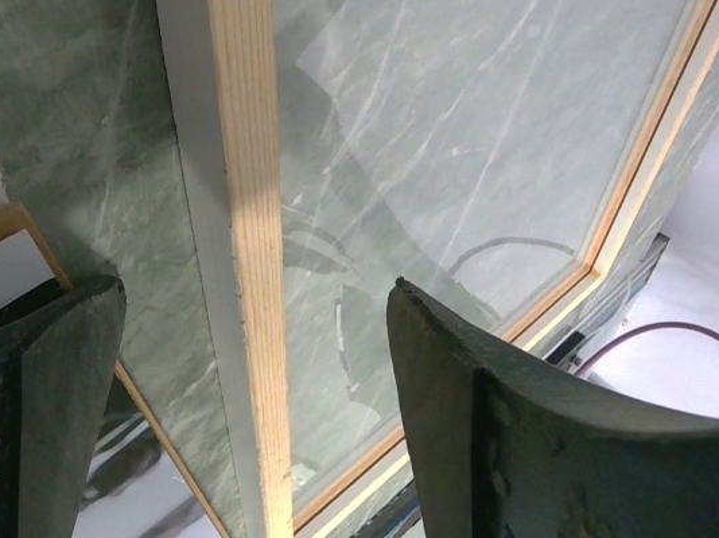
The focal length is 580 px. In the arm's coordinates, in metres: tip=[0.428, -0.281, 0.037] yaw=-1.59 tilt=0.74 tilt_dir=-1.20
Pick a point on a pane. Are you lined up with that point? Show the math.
Pane: at (480, 10)
Spot straight below the gripper: (241, 278)
Error right in the picture ≈ 0.114 m
Error up in the picture ≈ 0.045 m
Picture right, in the arm's axes = (cos(yaw), sin(yaw)) = (cos(-1.59), sin(-1.59)) = (-0.019, -1.000)
Picture up, in the arm's axes = (-sin(yaw), cos(yaw)) = (1.000, -0.019)
Move = error right × picture right + error up × picture up = 0.114 × (-0.019, -1.000) + 0.045 × (1.000, -0.019) = (0.043, -0.115) m
New position = tip + move = (0.428, -0.281) + (0.043, -0.115) = (0.471, -0.396) m
Distance to move = √(0.043² + (-0.115)²) = 0.123 m
Lined up (within 0.02 m)? 0.123 ≥ 0.02, so no
